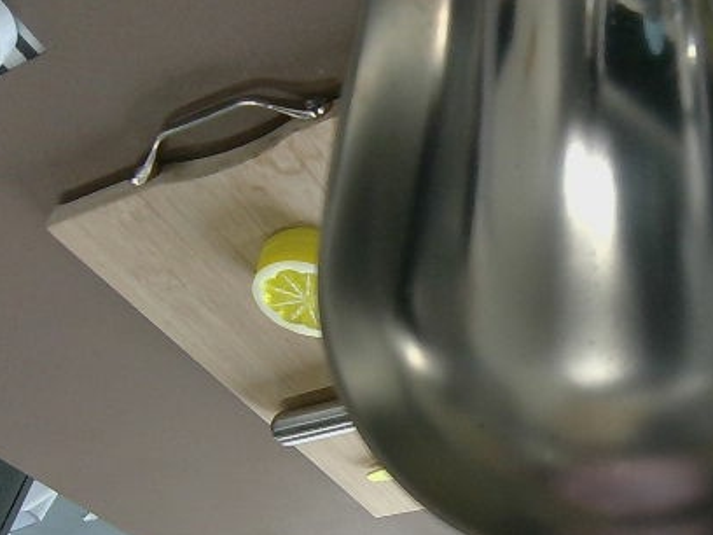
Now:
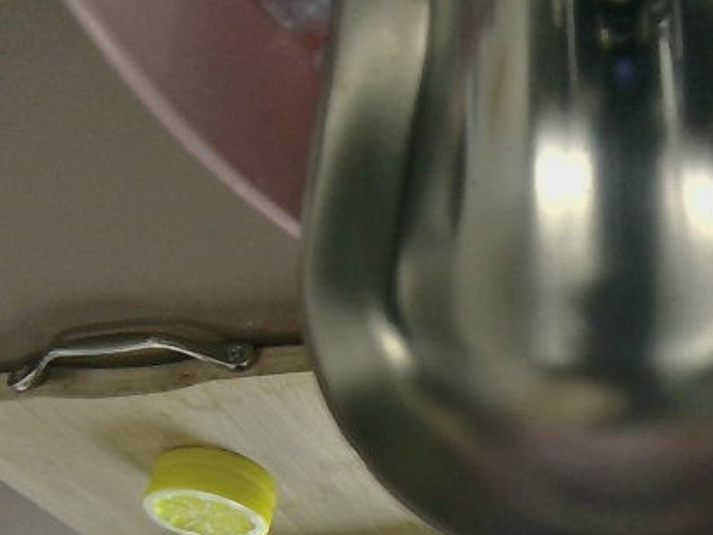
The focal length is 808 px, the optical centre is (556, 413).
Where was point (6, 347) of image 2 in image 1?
[121, 150]
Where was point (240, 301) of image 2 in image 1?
[309, 42]
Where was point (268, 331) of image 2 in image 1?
[337, 77]
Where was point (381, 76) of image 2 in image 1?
moved
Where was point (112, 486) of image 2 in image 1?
[228, 299]
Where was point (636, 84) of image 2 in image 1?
moved
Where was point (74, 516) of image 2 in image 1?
[201, 348]
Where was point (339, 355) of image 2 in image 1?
moved
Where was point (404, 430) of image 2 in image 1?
on the gripper
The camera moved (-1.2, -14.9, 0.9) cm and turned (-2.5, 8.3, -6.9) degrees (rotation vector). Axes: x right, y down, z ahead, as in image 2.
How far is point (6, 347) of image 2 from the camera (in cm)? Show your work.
Match in image 1: (121, 150)
Lens distortion: small
Without the rotation = (121, 150) rotated by (2.5, -8.3, 6.9) degrees = (-11, 19)
Disparity in y = 19 - 347 = -328 px
Pixels from centre = 19 - 413 = -394 px
Depth = (focal length * move down - pixels from centre * move ahead) / disparity = (808 * (-14.9) - (-394) * 0.9) / (-328) = (-12039.2 - (-354.6)) / (-328) = -11684.6 / (-328) = 35.6 cm
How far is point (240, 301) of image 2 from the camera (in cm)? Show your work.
Match in image 1: (309, 42)
Lens distortion: small
Without the rotation = (309, 42) rotated by (2.5, -8.3, 6.9) degrees = (221, -60)
Disparity in y = -60 - 301 = -361 px
Pixels from centre = -60 - 413 = -473 px
Depth = (focal length * move down - pixels from centre * move ahead) / disparity = (808 * (-14.9) - (-473) * 0.9) / (-361) = (-12039.2 - (-425.7)) / (-361) = -11613.5 / (-361) = 32.2 cm
